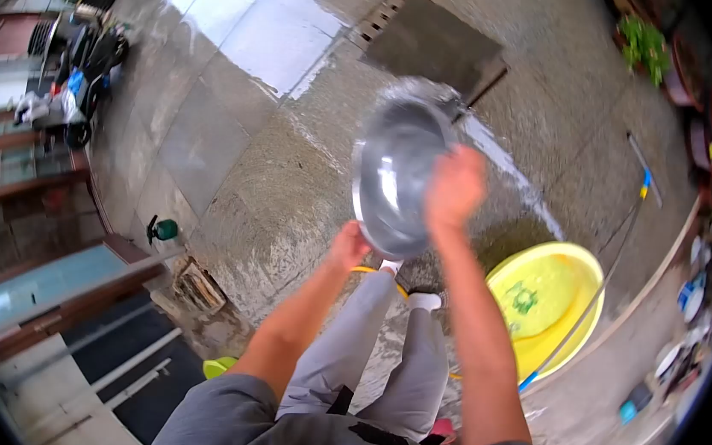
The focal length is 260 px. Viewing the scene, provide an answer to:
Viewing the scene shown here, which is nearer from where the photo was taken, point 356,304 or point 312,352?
point 312,352

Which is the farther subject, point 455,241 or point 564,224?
point 564,224

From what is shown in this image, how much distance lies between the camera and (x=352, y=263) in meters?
0.56

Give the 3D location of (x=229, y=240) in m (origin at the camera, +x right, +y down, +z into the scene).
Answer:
(-0.671, 0.104, 1.285)

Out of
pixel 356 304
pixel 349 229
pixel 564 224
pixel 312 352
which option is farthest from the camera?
pixel 564 224

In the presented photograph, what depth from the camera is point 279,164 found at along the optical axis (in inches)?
44.13

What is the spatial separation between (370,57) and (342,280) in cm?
88.9

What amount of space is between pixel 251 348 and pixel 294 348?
0.236ft

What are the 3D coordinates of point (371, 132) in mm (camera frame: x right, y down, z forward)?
(38, -209, 589)

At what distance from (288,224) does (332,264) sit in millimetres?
714

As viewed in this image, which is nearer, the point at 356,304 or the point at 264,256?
the point at 356,304

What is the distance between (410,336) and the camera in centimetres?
80.4

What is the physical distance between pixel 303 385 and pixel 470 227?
0.84 m

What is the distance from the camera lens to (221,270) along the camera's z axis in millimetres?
1357

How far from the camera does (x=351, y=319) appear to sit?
0.64 meters

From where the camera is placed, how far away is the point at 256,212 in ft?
3.97

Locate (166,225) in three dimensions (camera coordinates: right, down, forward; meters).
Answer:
(-1.149, 0.043, 1.300)

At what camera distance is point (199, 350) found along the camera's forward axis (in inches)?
65.29

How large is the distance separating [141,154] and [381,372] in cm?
212.7

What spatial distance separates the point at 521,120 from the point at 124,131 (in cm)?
279.2

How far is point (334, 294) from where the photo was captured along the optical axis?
0.51 metres

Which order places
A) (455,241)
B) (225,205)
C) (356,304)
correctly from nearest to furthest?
(455,241) → (356,304) → (225,205)

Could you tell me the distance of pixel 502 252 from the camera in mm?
980
